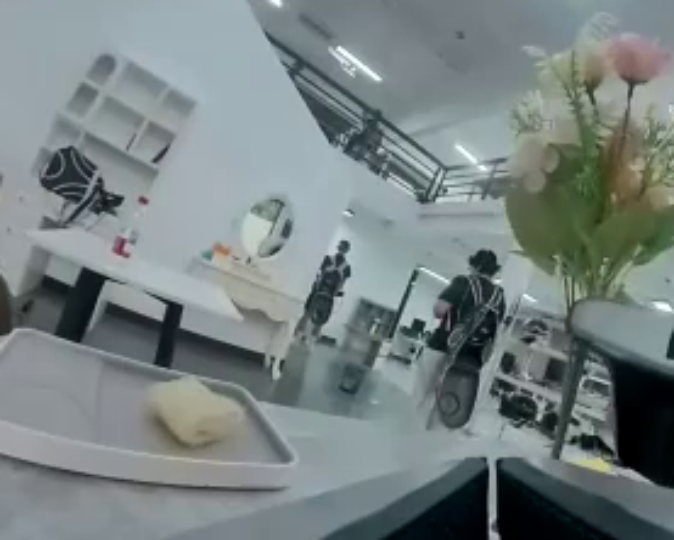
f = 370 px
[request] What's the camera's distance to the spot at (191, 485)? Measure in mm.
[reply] 324 mm
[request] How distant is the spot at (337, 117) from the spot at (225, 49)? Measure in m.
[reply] 2.517 m
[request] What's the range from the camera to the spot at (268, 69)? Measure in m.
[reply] 3.227 m
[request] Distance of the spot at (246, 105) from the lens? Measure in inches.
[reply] 126.9 in
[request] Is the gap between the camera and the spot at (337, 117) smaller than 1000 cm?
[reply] yes
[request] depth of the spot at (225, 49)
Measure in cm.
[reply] 301.7 cm
